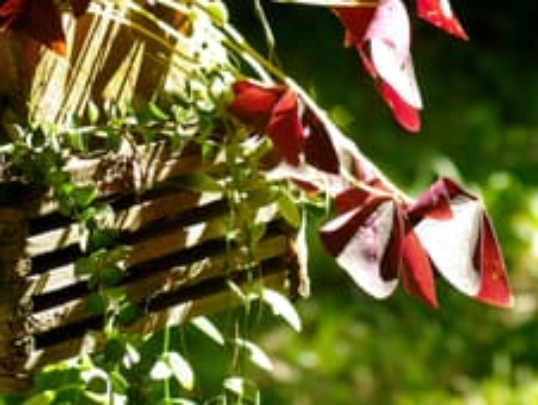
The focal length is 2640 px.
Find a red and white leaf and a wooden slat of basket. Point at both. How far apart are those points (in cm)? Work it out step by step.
Red and white leaf: pixel (467, 248), depth ≈ 130.2 cm
Wooden slat of basket: pixel (158, 282), depth ≈ 139.7 cm
Gap in the image plane ≈ 15.4 cm
Depth gap = 139.7 - 130.2 = 9.5 cm
Straight-line distance = √(gap in the image plane² + depth gap²) = √(15.4² + 9.5²) = 18.1 cm
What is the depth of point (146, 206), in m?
1.372
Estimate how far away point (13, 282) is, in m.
1.288
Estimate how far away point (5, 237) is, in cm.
128.7
